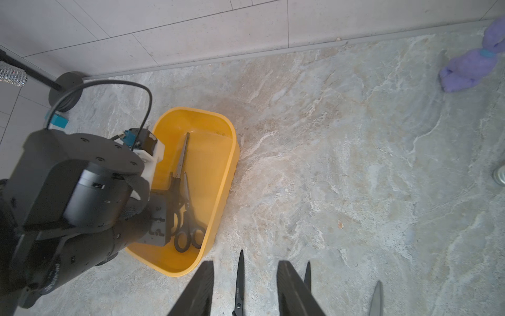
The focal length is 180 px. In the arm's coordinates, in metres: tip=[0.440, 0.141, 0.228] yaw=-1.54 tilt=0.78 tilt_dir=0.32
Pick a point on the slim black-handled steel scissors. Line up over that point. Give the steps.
Slim black-handled steel scissors: at (190, 227)
Where the gripper would land: (280, 237)
Offset right in the picture ~ -0.170 m
Offset up in the picture ~ 0.012 m
Picture right, in the arm's axes = (cos(yaw), sin(yaw)) = (cos(-1.54), sin(-1.54)) = (0.031, -1.000)
Picture up, in the arm's axes = (-sin(yaw), cos(yaw)) = (1.000, 0.031)
Move = offset right * picture right + offset up * picture up = -0.170 * (0.031, -1.000) + 0.012 * (1.000, 0.031) = (0.007, 0.170) m
Goal = tip + move = (0.440, 0.141) + (0.007, 0.170) = (0.447, 0.311) m
Distance to move = sqrt(0.007**2 + 0.170**2) = 0.170 m
Lined up before the move (within 0.02 m)? 0.170 >= 0.02, so no
